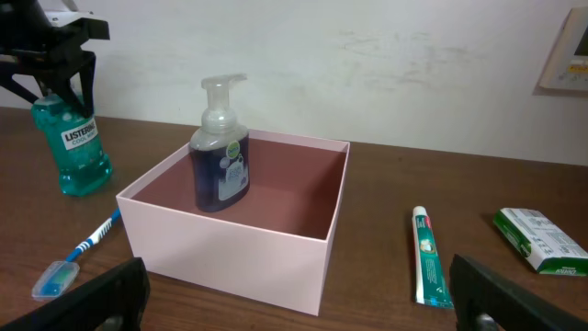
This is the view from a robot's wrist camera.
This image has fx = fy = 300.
* **left-right and up-down from the tool axis to the toothpaste tube at (434, 295):** 14 cm to the right / 16 cm down
* **the green packet at (552, 252) left-right relation to gripper:** Right
* **the teal Listerine mouthwash bottle at (70, 130) fingertip range:** 41 cm
* **the green packet at (552, 252) depth along approach from the fingertips:** 18 cm
